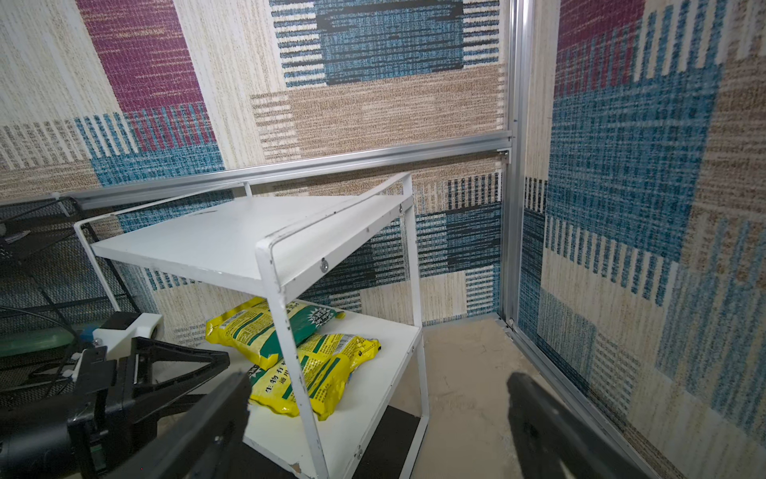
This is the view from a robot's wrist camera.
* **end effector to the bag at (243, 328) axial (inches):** 8.5
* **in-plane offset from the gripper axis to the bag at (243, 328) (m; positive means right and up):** (-0.189, -0.182)
